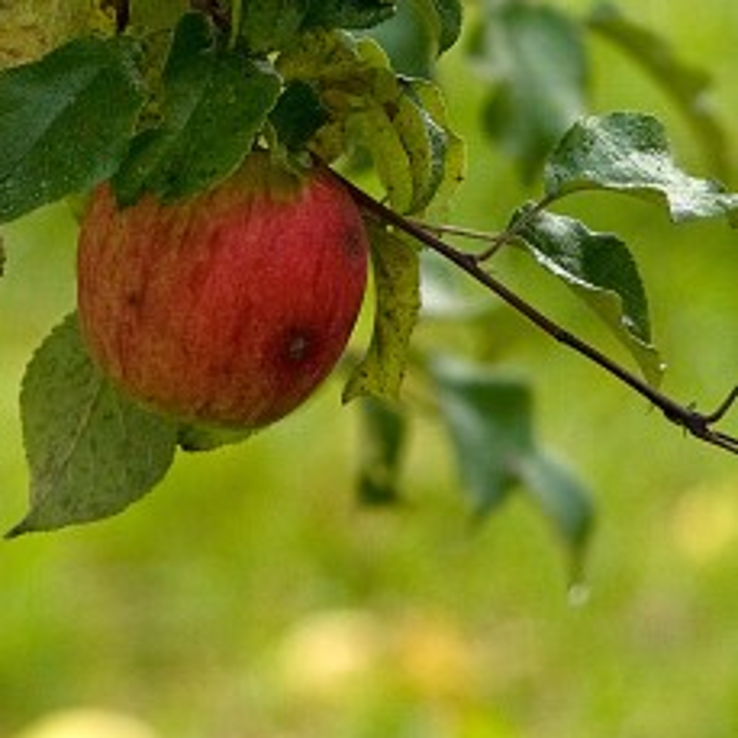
Operator: Is the apple with dark spot @ (223,294) at less than 2000 millimeters from the camera? True or false?
Robot: True.
Operator: Tell me how far into the scene the surface at (249,243) sits, measured from the camera. Answer in millimetres.
Robot: 1105 millimeters.
Operator: Estimate the camera's range to the surface at (407,159). Answer in millimetres.
Robot: 1093 millimeters.
Operator: Find the distance between the surface at (14,185) and the camera. Answer in millimetres.
Robot: 1035 millimeters.
Operator: How far is it from the apple with dark spot @ (223,294) over to the surface at (14,185)? Answer in millimetres.
Robot: 85 millimeters.
